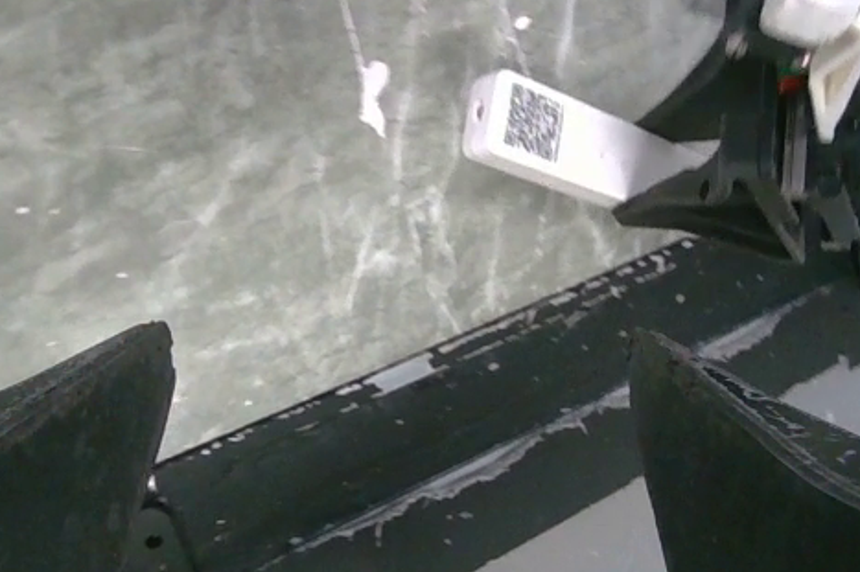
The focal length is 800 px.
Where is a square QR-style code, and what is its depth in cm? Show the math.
Pixel: (531, 135)
Edges: (529, 153), (541, 94)
Apparent span = sqrt((541 - 529)^2 + (153 - 94)^2) = 60 px
Actual span: about 2.5 cm
Distance from the camera = focal length * actual span / apparent span = 800 * 2.5 / 60 = 33.3 cm
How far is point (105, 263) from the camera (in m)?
0.32
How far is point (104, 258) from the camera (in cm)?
31.9
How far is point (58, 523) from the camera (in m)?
0.10
